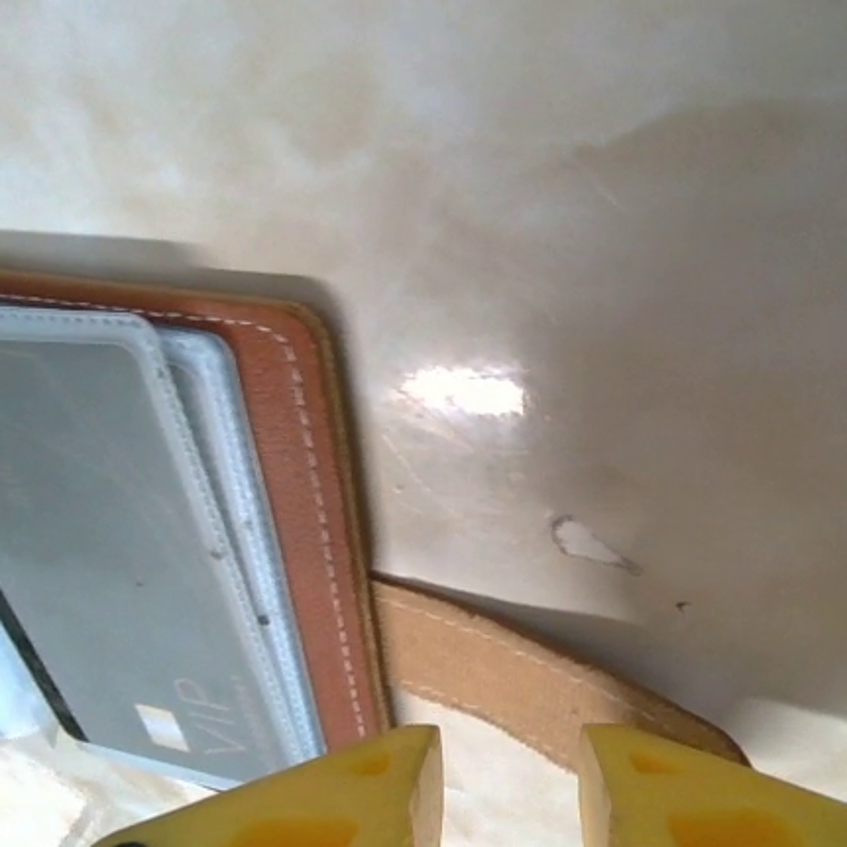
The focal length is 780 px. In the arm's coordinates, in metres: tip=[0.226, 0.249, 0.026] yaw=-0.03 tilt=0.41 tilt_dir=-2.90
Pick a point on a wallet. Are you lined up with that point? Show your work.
Wallet: at (128, 449)
Going straight down, the gripper lands at: (555, 671)
Offset right in the picture ≈ -0.055 m
Offset up in the picture ≈ 0.029 m
Picture right, in the arm's axes = (cos(yaw), sin(yaw)) = (cos(-0.03), sin(-0.03)) = (1.000, -0.030)
Picture up, in the arm's axes = (-sin(yaw), cos(yaw)) = (0.030, 1.000)
Move = offset right * picture right + offset up * picture up = -0.055 * (1.000, -0.030) + 0.029 * (0.030, 1.000) = (-0.054, 0.031) m
Target = tip + move = (0.226, 0.249) + (-0.054, 0.031) = (0.172, 0.280) m
Distance to move = sqrt((-0.054)^2 + 0.031^2) = 0.062 m
Lined up (within 0.02 m)? 0.062 >= 0.02, so no
